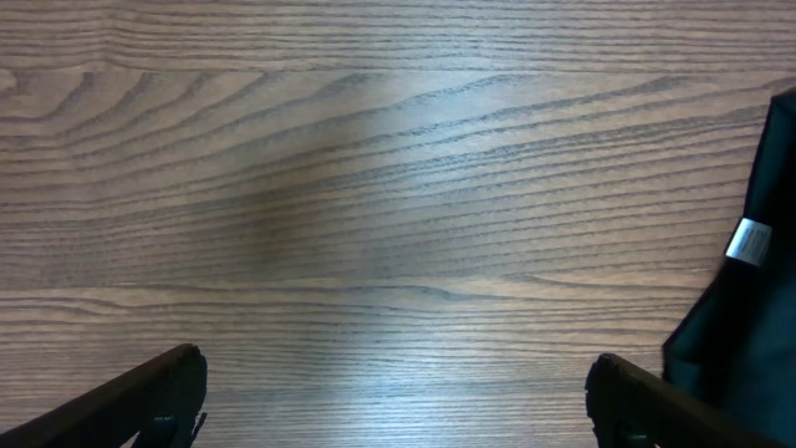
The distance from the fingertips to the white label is 10.9 inches.
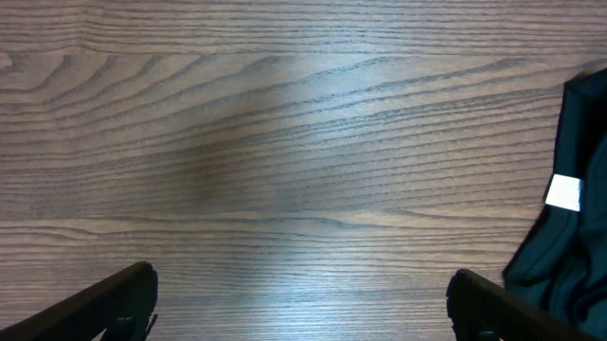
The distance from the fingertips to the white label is 10.8 inches.
